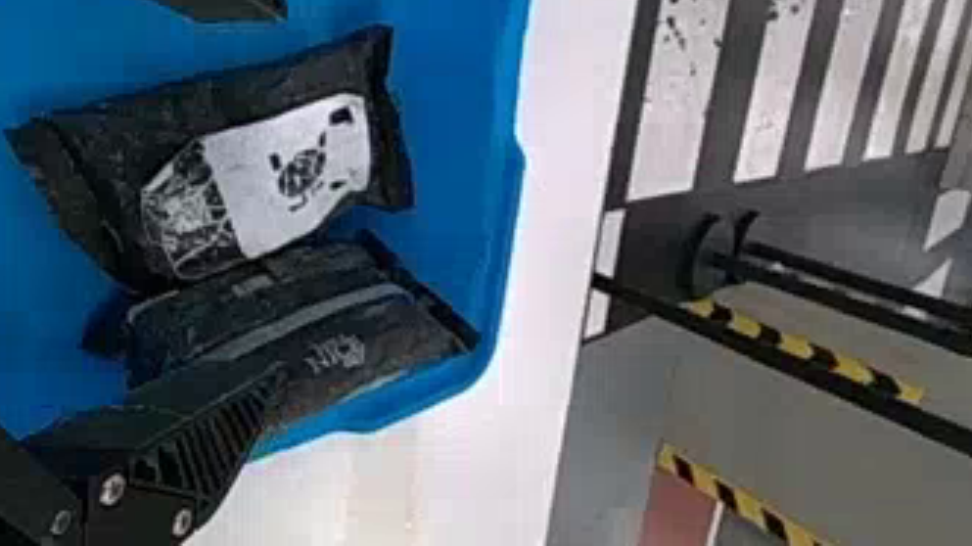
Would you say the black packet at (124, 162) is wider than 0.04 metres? Yes.
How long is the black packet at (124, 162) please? About 0.134 metres.
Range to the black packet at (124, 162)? Estimated at 0.216 metres.
